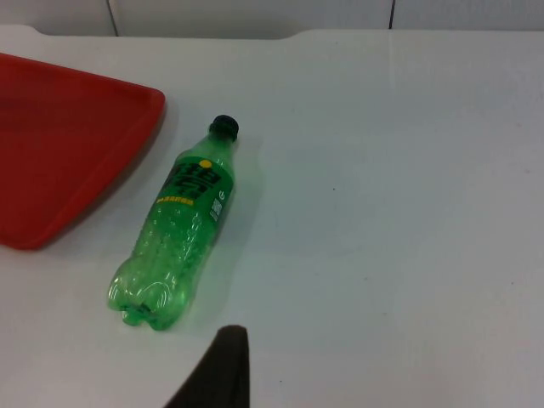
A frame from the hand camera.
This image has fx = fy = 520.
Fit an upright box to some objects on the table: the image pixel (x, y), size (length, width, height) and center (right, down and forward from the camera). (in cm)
green plastic bottle: [158, 281]; [23.6, 5.5, 6.0]; [-6.9, 0.5, 47.9] cm

